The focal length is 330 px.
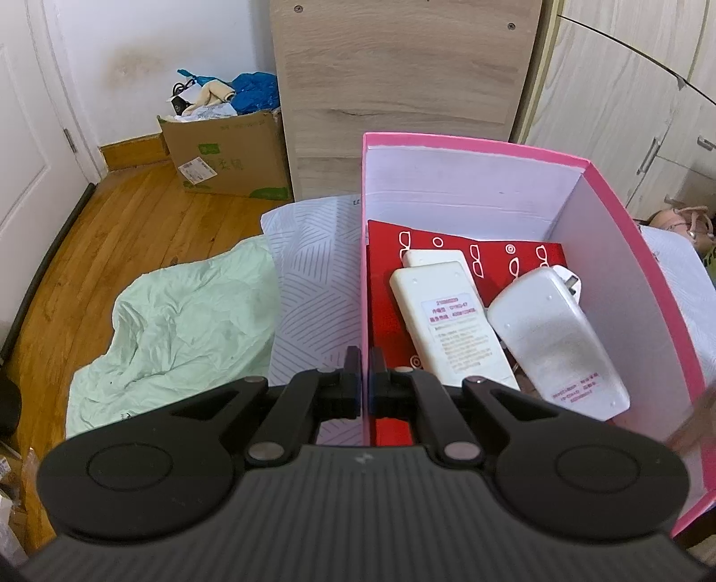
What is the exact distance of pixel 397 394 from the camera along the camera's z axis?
96 millimetres

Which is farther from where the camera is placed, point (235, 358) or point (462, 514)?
point (235, 358)

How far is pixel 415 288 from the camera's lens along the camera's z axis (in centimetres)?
21.3

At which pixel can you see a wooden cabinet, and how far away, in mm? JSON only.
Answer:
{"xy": [402, 90], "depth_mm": 528}

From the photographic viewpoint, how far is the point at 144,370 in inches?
20.49

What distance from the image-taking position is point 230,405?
75 mm

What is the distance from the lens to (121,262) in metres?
0.745

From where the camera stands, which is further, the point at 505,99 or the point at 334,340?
the point at 505,99

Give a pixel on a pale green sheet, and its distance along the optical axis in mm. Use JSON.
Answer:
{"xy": [179, 331], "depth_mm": 606}

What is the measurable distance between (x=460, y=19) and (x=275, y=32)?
0.309 metres

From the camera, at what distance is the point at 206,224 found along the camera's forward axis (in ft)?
2.714

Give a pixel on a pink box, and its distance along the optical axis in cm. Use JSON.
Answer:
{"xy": [474, 146], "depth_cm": 23.7}

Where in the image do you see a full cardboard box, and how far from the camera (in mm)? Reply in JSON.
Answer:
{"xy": [224, 152], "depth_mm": 740}

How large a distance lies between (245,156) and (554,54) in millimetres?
709

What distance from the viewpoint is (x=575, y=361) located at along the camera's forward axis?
177 mm

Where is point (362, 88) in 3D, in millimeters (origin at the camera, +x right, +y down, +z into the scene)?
(1, -341, 530)

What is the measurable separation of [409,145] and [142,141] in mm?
1164

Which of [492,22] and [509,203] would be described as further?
[492,22]

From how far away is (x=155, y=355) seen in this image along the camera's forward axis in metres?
0.547

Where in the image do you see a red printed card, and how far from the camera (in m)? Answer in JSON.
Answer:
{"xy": [492, 251], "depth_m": 0.288}

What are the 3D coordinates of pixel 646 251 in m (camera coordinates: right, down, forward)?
(0.205, -0.020, 0.174)

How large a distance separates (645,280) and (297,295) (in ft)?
0.893

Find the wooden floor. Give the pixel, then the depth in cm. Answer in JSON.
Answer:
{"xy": [112, 224], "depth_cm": 83.5}
